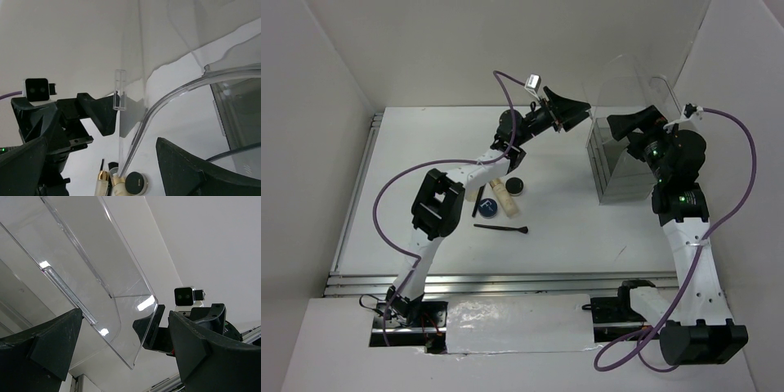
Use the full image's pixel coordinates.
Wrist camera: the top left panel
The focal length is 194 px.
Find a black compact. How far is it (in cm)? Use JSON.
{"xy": [135, 183], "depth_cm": 53.5}
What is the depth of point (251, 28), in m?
0.507
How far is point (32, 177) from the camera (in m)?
0.123
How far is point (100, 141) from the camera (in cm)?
77.0
